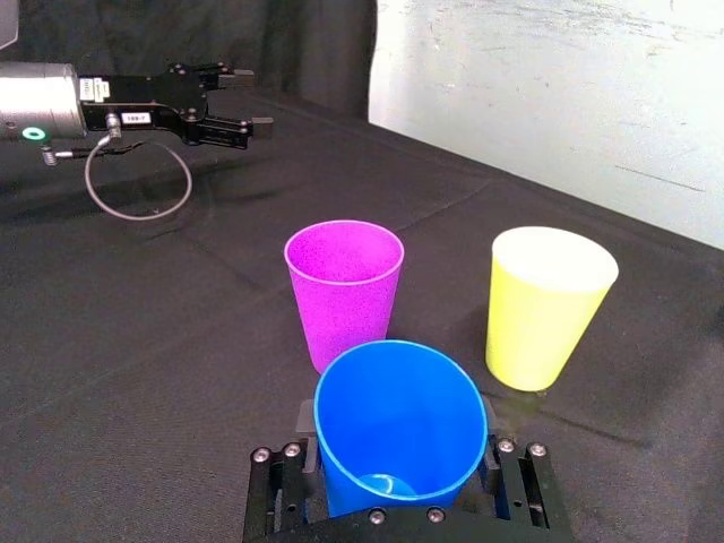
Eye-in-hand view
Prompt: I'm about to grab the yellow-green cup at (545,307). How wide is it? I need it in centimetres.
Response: It's about 5.6 cm across.

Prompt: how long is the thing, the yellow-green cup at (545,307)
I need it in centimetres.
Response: Approximately 9.4 cm.

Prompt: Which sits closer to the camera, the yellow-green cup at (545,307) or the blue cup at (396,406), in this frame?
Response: It's the blue cup.

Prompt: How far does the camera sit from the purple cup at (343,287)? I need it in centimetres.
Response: 21.2 cm, roughly.

